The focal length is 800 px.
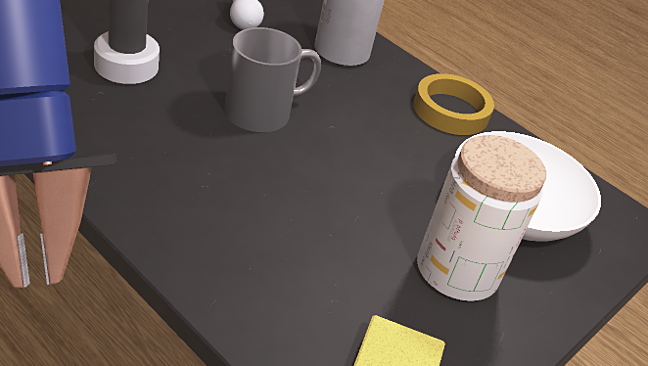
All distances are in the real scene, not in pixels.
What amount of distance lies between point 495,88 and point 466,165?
1.695m

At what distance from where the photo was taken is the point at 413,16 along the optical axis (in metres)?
2.575

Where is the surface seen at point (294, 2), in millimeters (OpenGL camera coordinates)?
(-44, 265, -1166)

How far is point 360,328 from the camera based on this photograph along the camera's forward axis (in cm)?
72.6

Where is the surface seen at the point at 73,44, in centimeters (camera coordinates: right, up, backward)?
(-30.9, 17.1, -98.2)

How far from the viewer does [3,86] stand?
1.374 feet

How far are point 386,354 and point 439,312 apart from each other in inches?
4.01

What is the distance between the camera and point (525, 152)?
72.7 centimetres

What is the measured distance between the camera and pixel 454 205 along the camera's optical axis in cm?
71.6

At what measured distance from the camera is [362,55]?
105.0 cm

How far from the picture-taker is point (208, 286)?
730mm

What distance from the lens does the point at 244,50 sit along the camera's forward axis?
0.921 metres

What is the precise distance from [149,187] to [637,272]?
0.525 metres

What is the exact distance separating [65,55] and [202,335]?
1.037ft

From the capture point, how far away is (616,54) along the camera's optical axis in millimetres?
2634

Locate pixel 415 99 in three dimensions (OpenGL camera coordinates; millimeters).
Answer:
(116, 106, -1012)

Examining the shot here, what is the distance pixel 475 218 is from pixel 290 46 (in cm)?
33.1
